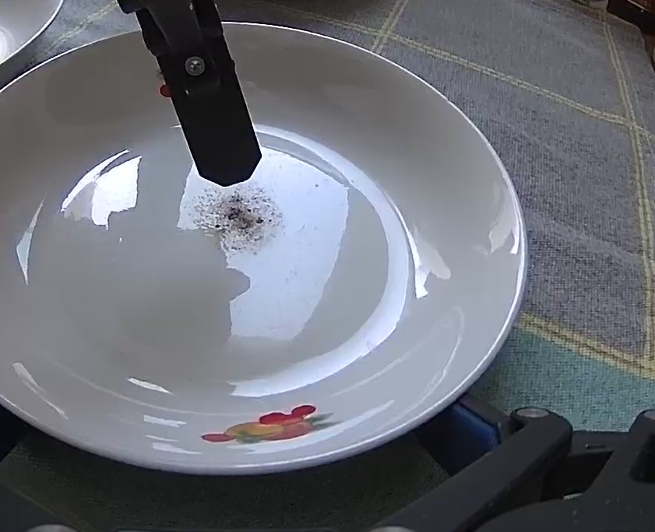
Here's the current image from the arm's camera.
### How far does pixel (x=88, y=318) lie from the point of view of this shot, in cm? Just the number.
14.6

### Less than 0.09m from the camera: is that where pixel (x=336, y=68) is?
no

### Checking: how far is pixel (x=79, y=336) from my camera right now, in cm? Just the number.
14.1

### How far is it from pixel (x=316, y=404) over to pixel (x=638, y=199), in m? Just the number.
0.195

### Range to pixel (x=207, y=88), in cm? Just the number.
13.4

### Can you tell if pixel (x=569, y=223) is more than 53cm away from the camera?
no

